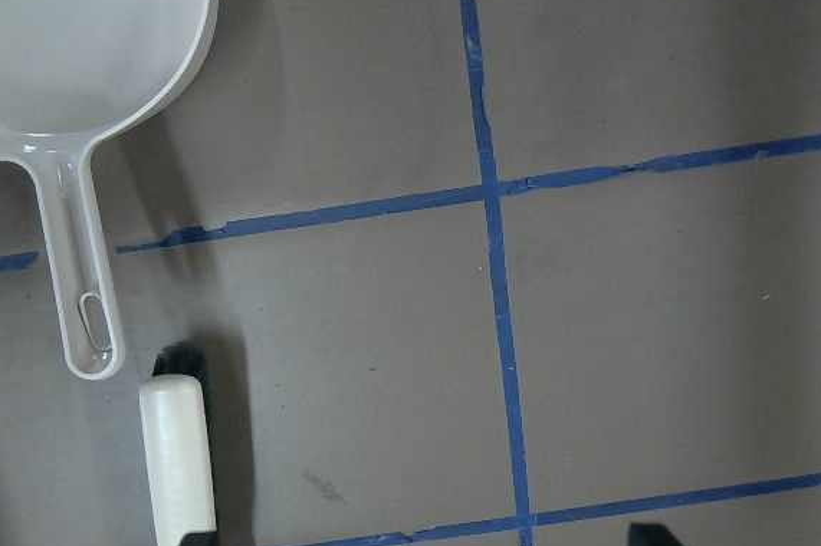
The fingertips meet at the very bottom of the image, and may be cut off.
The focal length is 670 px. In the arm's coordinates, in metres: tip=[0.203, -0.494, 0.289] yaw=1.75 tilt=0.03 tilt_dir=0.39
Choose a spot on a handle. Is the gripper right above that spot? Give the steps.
Handle: at (74, 237)
Going straight down, the gripper lands at: (385, 326)
Error right in the image ≈ -0.176 m
Error up in the image ≈ 0.067 m
Image right, in the arm's axes = (cos(yaw), sin(yaw)) = (cos(1.75), sin(1.75)) = (-0.178, 0.984)
Image up, in the arm's axes = (-sin(yaw), cos(yaw)) = (-0.984, -0.178)
Move = error right × image right + error up × image up = -0.176 × (-0.178, 0.984) + 0.067 × (-0.984, -0.178) = (-0.035, -0.185) m
Goal = tip + move = (0.203, -0.494) + (-0.035, -0.185) = (0.168, -0.679) m
Distance to move = √((-0.035)² + (-0.185)²) = 0.188 m
Lined up (within 0.02 m)? 0.188 ≥ 0.02, so no
